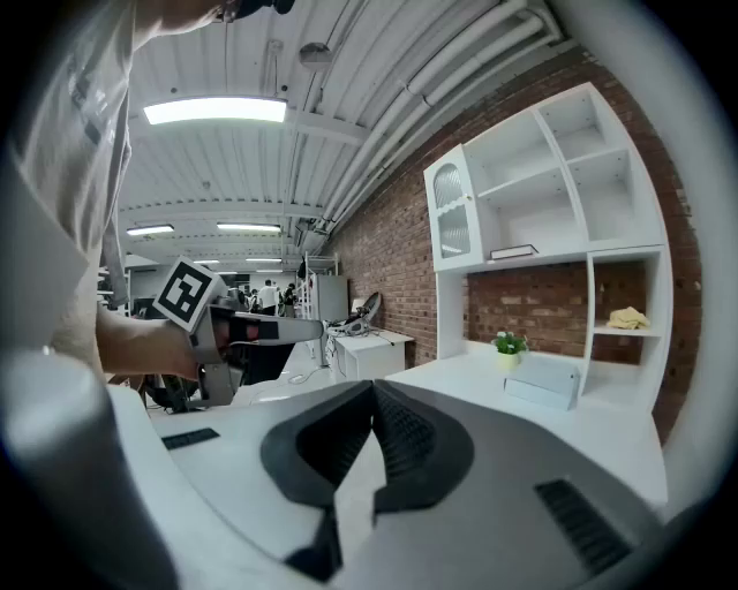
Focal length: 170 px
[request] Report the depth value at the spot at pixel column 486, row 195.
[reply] 638 millimetres, roughly.
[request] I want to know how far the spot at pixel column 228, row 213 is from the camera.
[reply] I'd say 2470 millimetres.
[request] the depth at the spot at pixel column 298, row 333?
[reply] About 190 millimetres.
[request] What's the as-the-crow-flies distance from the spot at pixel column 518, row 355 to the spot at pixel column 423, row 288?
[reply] Straight line: 879 millimetres.
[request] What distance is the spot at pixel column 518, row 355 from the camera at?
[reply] About 674 millimetres.
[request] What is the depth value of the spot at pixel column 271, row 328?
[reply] Roughly 176 millimetres.
